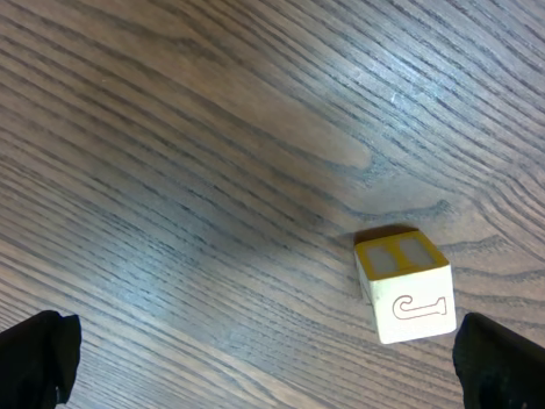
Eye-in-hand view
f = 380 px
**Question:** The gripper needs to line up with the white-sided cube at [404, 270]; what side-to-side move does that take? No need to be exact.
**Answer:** 6 cm to the right

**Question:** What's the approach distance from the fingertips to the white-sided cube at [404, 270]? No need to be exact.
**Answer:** 4 cm

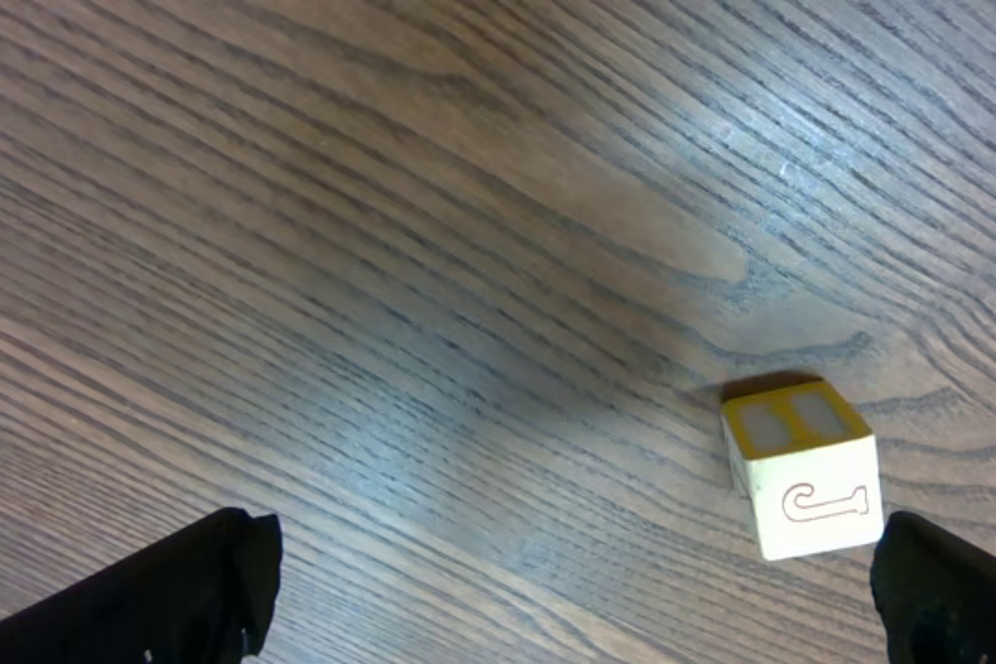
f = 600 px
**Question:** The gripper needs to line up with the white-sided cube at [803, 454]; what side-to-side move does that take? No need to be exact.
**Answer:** 6 cm to the right

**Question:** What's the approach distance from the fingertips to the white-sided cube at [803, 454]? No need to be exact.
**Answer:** 4 cm

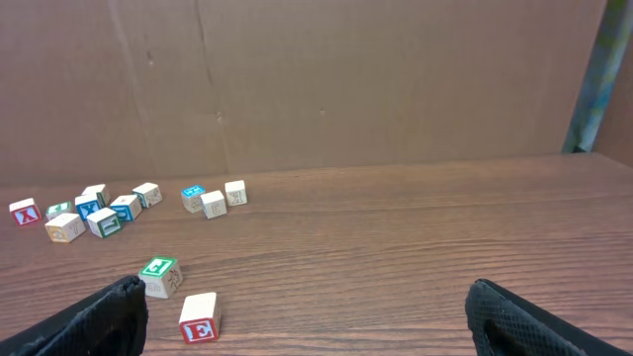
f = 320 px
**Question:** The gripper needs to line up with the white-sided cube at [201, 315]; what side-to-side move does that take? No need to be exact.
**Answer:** 10 cm to the left

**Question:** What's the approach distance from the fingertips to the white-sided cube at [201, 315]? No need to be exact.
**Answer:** 14 cm

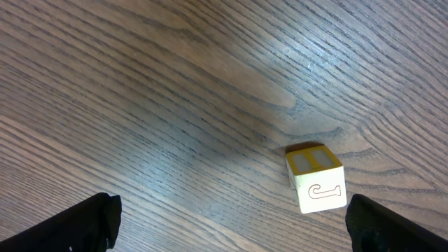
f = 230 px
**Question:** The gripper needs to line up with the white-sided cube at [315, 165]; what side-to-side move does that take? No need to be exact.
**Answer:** 6 cm to the right

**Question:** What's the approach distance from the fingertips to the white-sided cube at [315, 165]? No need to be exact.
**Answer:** 5 cm

